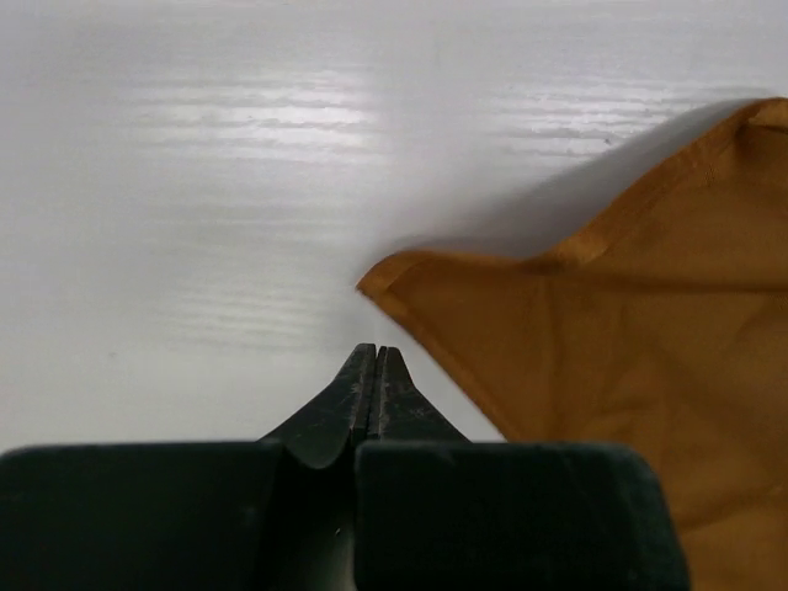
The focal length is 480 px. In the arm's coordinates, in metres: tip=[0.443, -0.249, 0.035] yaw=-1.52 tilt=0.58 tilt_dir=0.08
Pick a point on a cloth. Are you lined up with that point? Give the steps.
Cloth: at (638, 335)
Spot straight below the gripper: (381, 331)
Gap right in the picture: about 0.087 m
Gap up in the picture: about 0.000 m
Picture right, in the arm's axes = (cos(yaw), sin(yaw)) = (cos(-1.52), sin(-1.52)) = (0.051, -0.999)
Picture up, in the arm's axes = (-sin(yaw), cos(yaw)) = (0.999, 0.051)
Move = gap right * picture right + gap up * picture up = 0.087 * (0.051, -0.999) + 0.000 * (0.999, 0.051) = (0.004, -0.087) m
New position = tip + move = (0.443, -0.249) + (0.004, -0.087) = (0.447, -0.336) m
Distance to move = sqrt(0.004^2 + (-0.087)^2) = 0.087 m
Lined up (within 0.02 m)? 0.087 >= 0.02, so no
